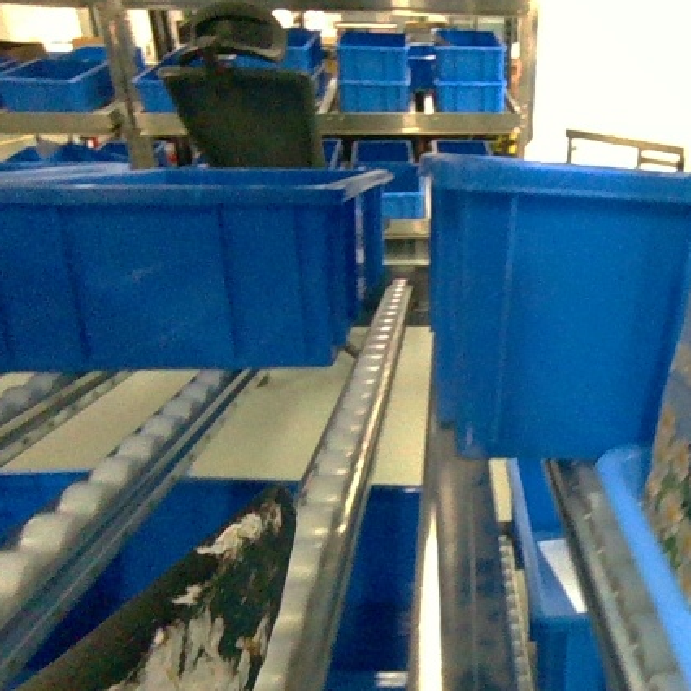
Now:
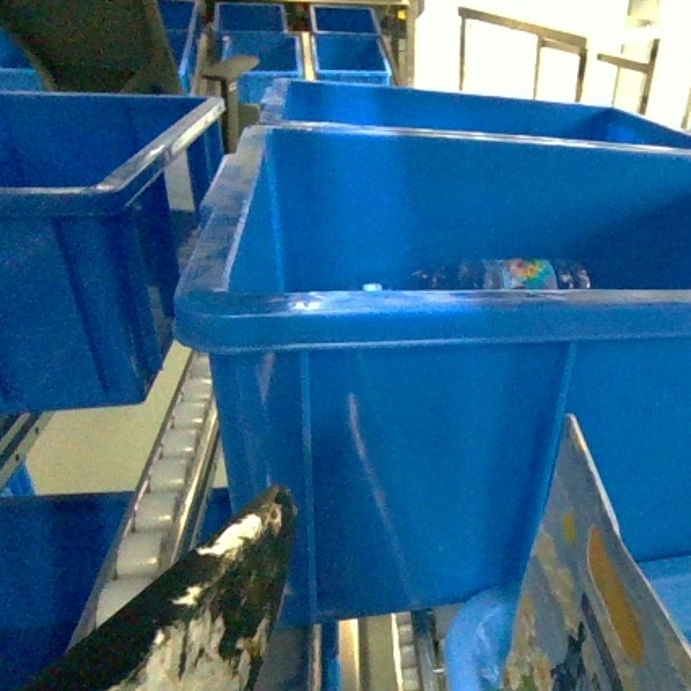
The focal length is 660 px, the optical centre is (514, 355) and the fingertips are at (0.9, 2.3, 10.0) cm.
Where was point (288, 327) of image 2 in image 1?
[506, 171]
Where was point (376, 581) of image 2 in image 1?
[544, 423]
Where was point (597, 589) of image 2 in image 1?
out of view
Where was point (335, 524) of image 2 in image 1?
[521, 353]
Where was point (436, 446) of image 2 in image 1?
[597, 296]
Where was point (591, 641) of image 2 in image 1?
out of view
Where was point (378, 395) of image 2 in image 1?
[559, 244]
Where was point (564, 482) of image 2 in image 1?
out of view
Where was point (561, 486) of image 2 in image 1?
out of view
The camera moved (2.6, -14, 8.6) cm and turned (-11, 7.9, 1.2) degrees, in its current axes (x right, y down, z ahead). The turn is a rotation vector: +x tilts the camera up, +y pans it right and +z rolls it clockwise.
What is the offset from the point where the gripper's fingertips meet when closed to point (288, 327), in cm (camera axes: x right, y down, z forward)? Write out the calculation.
In image 1: (506, 171)
Lens distortion: small
Corrected for the turn = (506, 171) rotated by (11, -7.9, -1.2) degrees = (404, 23)
Shift in y = 23 − 327 = -304 px
Pixels from centre = 23 − 355 = -332 px
Depth = (focal length × move down − pixels from centre × move ahead) ÷ shift = (660 × (-14) − (-332) × 8.6) ÷ (-304) = (-9240 − (-2855.2)) ÷ (-304) = -6384.8 ÷ (-304) = 21.0 cm
Right of the camera = (x − centre x) × depth ÷ focal length = (288 − 514) × 21.0 ÷ 660 = -7.2 cm
Down from the camera = (y − centre y) × depth ÷ focal length = (327 − 355) × 21.0 ÷ 660 = -0.9 cm
Offset = (right, down, depth) − fingertips = (-7.2, -0.9, 21.0) − (0.9, 2.3, 10.0) = (-8.1, -3.2, 11.0) cm
Between the fingers? no
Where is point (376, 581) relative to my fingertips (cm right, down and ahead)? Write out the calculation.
In image 1: (544, 423)
Lens distortion: small
Corrected for the turn = (544, 423) rotated by (11, -7.9, -1.2) degrees = (453, 296)
Shift in y = 296 − 581 = -285 px
Pixels from centre = 296 − 355 = -59 px
Depth = (focal length × move down − pixels from centre × move ahead) ÷ shift = (660 × (-14) − (-59) × 8.6) ÷ (-285) = (-9240 − (-507.4)) ÷ (-285) = -8732.6 ÷ (-285) = 30.6 cm
Right of the camera ≈ -6.5 cm
Down from the camera ≈ 10.6 cm
Offset = (right, down, depth) − fingertips = (-6.5, 10.6, 30.6) − (0.9, 2.3, 10.0) = (-7.4, 8.3, 20.6) cm
Between the fingers? no
